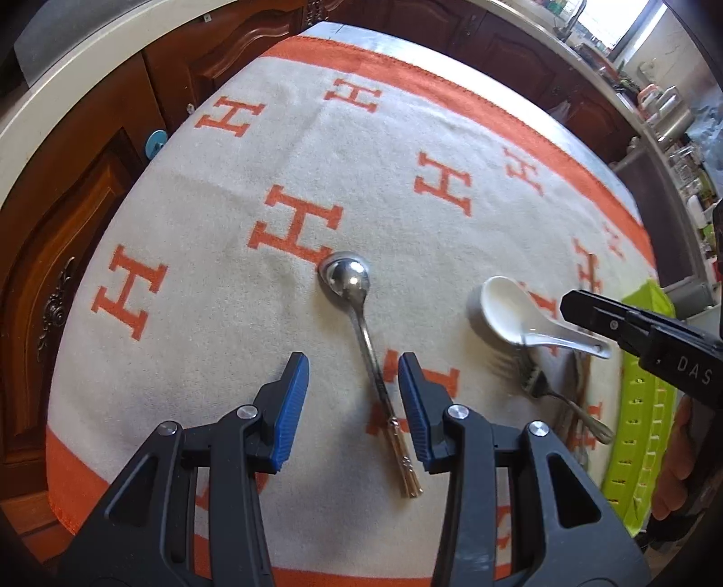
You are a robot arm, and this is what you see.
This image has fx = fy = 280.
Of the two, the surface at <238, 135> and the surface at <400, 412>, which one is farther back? Farther: the surface at <238, 135>
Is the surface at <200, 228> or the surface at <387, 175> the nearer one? The surface at <200, 228> is closer to the camera.
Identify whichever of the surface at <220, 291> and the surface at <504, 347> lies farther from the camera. The surface at <504, 347> is more distant.
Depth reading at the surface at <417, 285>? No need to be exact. That's 6 inches.
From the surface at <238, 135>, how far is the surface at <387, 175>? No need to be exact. Straight line: 4 inches.
